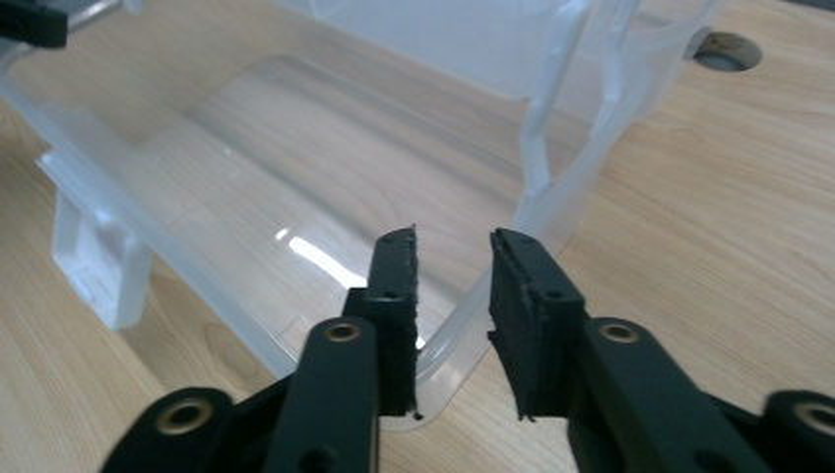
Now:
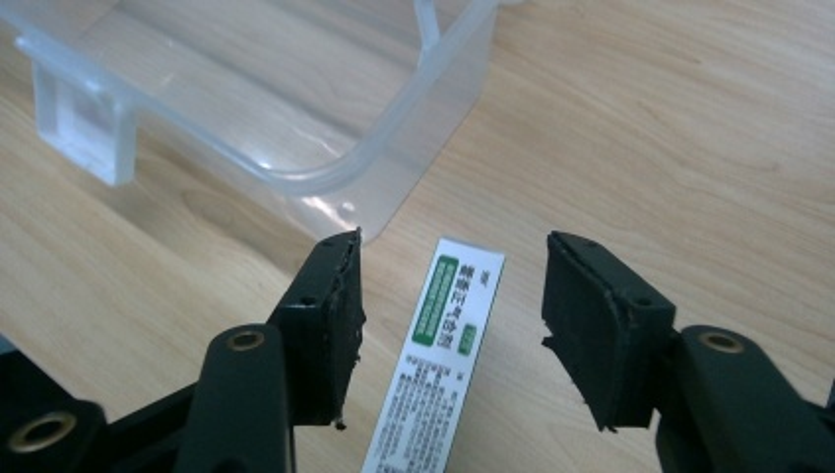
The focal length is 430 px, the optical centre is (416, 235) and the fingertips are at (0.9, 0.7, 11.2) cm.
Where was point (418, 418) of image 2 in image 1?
out of view
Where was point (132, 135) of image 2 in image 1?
[145, 270]
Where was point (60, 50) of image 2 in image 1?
[83, 171]
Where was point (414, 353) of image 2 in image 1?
out of view
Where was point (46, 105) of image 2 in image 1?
[69, 224]
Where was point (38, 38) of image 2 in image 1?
[68, 155]
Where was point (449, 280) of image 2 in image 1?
out of view
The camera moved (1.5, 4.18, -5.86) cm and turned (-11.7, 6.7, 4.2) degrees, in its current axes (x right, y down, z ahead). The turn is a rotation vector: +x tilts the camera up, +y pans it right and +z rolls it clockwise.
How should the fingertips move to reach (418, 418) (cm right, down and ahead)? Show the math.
In image 1: out of view, so can't triangulate
Depth by eye ≈ 14.9 cm
Right of the camera = (x - centre x) * depth / focal length = (418 - 416) * 14.9 / 430 = 0.1 cm
Down from the camera = (y - centre y) * depth / focal length = (418 - 235) * 14.9 / 430 = 6.3 cm
From the fingertips = (right, down, depth) - fingertips = (0.1, 6.3, 14.9) - (0.9, 0.7, 11.2) = (-0.8, 5.6, 3.7) cm
Between the fingers? no
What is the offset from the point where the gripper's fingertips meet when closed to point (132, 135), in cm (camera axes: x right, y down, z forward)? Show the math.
In image 1: (145, 270)
Lens distortion: small
Without the rotation = (145, 270) rotated by (11.7, -6.7, -4.2) degrees = (69, 205)
Disparity in y = 205 - 135 = 70 px
Pixels from centre = 205 - 235 = -30 px
Depth = (focal length * move down - pixels from centre * move ahead) / disparity = (430 * 4.18 - (-30) * (-5.86)) / 70 = (1797.4 - 175.8) / 70 = 1621.6 / 70 = 23.2 cm
Right of the camera ≈ -15.5 cm
Down from the camera ≈ -5.5 cm
From the fingertips = (right, down, depth) - fingertips = (-15.5, -5.5, 23.2) - (0.9, 0.7, 11.2) = (-16.4, -6.2, 12.0) cm
Between the fingers? no
